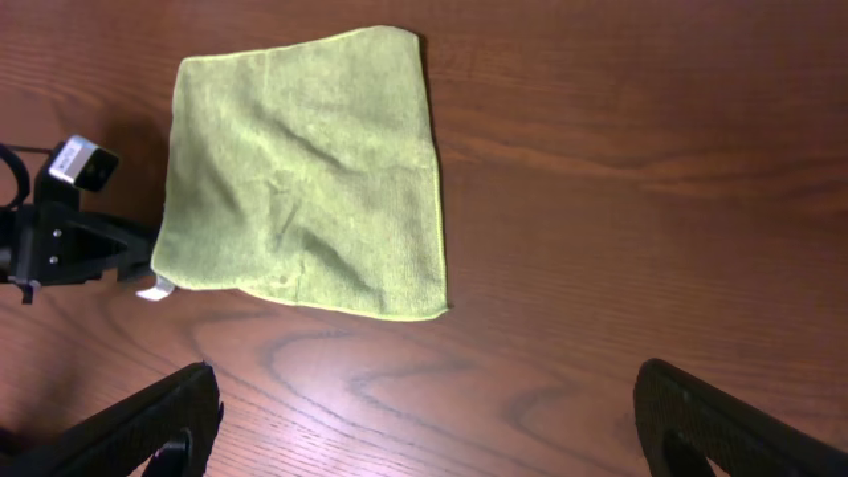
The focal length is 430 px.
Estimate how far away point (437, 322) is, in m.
0.39
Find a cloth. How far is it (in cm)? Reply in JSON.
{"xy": [301, 224], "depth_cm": 42.8}
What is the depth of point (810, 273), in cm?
33.3
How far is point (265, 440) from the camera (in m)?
0.40
